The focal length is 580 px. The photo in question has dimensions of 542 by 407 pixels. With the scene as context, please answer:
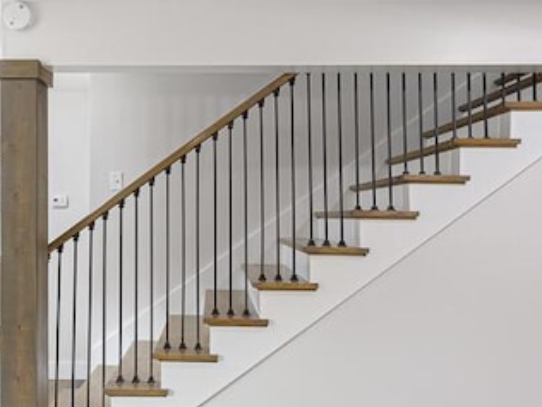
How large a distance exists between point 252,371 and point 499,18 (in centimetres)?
204

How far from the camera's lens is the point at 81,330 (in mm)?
4122

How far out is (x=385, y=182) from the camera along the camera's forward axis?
3.20 meters

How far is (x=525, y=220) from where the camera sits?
3008mm

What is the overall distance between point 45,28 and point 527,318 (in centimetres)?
271

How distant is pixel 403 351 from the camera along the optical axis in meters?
2.94

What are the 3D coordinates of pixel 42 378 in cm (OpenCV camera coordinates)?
(-108, 83, 264)

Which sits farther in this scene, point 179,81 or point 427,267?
point 179,81

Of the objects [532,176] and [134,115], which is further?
[134,115]

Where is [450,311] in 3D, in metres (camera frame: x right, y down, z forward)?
(0.87, 0.53, 2.97)

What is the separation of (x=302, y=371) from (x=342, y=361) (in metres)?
0.20

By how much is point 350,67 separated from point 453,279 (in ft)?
3.77

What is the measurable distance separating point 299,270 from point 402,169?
1.04 m

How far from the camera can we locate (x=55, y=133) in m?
4.52

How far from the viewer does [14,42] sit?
8.62ft

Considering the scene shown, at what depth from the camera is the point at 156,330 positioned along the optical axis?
3994mm

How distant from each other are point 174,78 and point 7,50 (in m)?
1.58

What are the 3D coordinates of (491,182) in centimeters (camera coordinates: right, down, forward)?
(107, -10, 299)

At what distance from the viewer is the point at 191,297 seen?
4.05 m

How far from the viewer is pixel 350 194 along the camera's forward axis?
4146 millimetres

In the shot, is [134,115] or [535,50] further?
[134,115]
